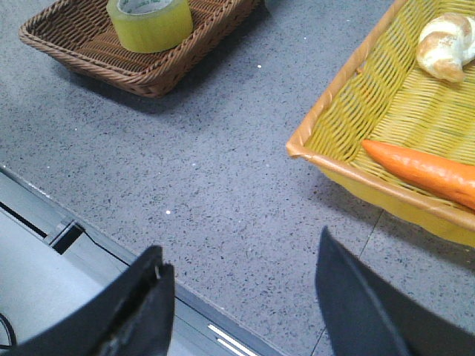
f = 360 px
To push the tape toward the carrot, should I put my hand on the right or left side of the tape, as seen from the camera?
Answer:
Left
Which side of centre, right or left, is the only one the carrot is present in?
Answer:
Right
If the photo is cropped starting at the upper edge, would the carrot be removed before the tape?
Answer:
No
Sweeping right in the camera image, does the gripper travel away from or toward the tape?
Answer:
Away from
